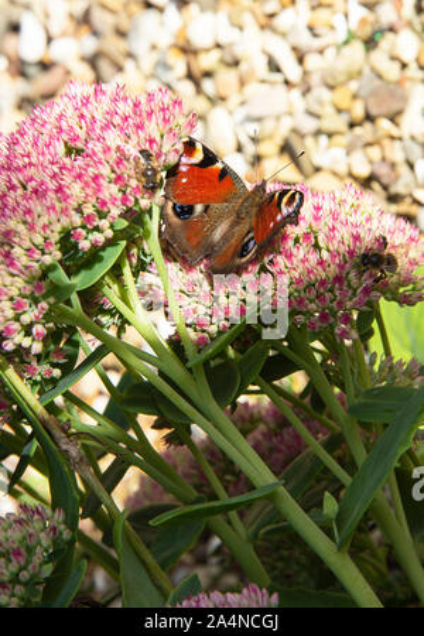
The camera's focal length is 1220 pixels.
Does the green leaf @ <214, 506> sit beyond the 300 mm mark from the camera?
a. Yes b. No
a. Yes
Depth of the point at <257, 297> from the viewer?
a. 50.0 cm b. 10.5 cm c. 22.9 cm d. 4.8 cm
a. 50.0 cm
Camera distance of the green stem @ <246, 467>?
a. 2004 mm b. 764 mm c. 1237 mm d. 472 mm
d. 472 mm
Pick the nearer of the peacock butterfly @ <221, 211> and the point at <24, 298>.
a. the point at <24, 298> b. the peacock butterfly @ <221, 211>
a. the point at <24, 298>
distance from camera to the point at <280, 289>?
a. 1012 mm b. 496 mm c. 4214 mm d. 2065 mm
b. 496 mm
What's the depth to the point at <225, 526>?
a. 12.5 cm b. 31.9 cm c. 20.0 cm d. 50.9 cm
d. 50.9 cm
